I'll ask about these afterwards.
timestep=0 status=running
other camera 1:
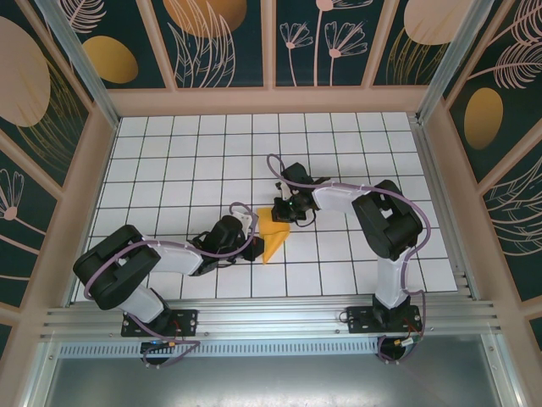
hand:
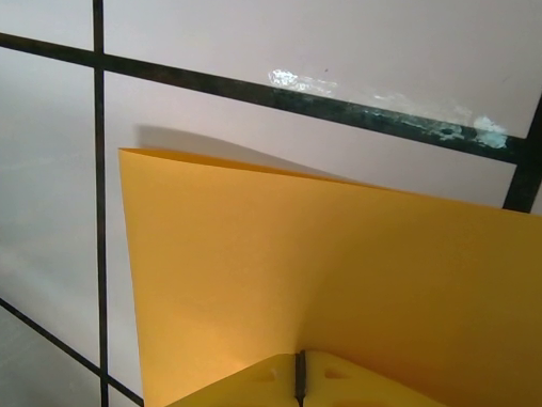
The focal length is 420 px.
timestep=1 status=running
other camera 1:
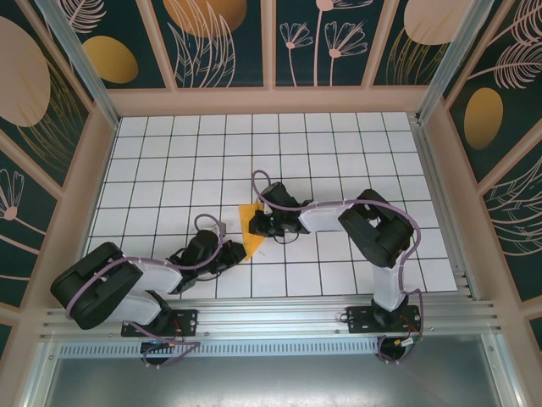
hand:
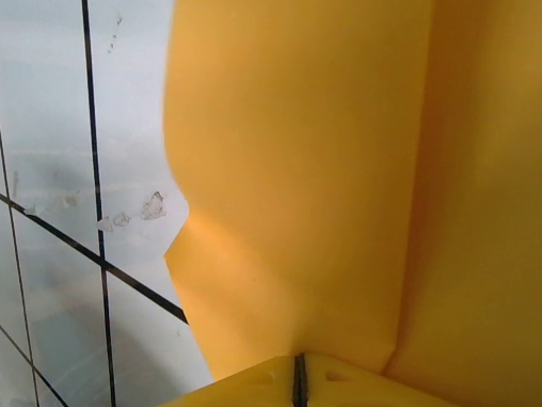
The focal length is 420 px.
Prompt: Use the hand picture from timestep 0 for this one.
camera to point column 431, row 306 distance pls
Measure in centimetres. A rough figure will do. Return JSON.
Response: {"answer_cm": 7}

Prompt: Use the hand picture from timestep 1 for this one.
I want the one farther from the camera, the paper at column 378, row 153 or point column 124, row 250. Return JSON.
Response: {"answer": "point column 124, row 250"}

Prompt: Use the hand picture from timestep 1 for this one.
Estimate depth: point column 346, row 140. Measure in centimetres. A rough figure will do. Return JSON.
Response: {"answer_cm": 8}

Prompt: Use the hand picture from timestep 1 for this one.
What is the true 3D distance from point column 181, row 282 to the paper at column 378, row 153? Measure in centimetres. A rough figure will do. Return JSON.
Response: {"answer_cm": 7}

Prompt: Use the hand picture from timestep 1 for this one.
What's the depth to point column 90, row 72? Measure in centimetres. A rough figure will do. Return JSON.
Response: {"answer_cm": 14}

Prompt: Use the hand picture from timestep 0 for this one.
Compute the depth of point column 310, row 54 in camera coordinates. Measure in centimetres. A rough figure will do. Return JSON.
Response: {"answer_cm": 8}

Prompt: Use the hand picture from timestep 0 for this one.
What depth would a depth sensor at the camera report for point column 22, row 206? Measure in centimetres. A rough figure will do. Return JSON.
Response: {"answer_cm": 15}

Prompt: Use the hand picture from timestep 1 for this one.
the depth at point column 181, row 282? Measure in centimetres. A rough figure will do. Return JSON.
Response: {"answer_cm": 12}

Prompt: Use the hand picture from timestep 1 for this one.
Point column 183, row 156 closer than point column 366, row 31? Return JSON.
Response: {"answer": false}

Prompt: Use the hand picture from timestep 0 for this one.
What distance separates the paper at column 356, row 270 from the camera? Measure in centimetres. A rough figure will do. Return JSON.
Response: {"answer_cm": 8}

